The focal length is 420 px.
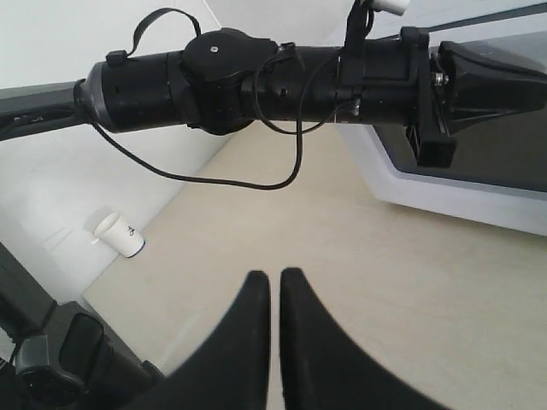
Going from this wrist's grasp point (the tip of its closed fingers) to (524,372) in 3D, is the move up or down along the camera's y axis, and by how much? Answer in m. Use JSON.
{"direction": "down", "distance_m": 0.134}

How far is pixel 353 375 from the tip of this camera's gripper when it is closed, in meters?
0.053

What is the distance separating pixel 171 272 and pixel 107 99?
1.770 feet

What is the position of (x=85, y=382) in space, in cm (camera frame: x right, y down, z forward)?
(-21.0, 21.9, 47.9)

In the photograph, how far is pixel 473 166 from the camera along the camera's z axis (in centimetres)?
46.4

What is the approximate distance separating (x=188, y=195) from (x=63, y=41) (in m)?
0.429

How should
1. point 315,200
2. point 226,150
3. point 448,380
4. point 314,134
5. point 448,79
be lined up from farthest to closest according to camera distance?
point 226,150 > point 314,134 > point 315,200 > point 448,380 > point 448,79

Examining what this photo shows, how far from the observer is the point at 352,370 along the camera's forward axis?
0.071 metres

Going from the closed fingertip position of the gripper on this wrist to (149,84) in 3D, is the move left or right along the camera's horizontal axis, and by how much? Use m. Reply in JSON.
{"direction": "left", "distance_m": 0.100}

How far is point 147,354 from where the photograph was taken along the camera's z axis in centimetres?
68.1

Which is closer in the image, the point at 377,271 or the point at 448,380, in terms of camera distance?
the point at 448,380

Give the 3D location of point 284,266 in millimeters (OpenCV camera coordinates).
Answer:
(19, 123, 662)

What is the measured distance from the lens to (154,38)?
40.81 inches

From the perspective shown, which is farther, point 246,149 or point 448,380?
point 246,149

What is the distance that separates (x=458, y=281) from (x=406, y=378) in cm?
12.6

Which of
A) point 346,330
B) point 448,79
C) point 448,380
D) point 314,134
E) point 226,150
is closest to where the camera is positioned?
point 448,79

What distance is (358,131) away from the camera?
540 mm

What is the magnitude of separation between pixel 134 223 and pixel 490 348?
0.825 metres

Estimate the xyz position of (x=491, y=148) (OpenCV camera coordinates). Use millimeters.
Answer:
(221, -40, 428)

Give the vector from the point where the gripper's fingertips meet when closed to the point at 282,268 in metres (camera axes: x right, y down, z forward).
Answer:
(0.016, 0.094, 0.539)

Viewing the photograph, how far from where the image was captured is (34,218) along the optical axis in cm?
88.4

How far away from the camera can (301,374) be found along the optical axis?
7.1cm

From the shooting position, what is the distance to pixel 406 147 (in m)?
0.526

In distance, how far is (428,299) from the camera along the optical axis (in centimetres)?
48.6

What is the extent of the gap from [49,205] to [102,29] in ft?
1.318

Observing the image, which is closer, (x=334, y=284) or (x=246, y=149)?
(x=334, y=284)

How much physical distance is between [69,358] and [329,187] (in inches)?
18.60
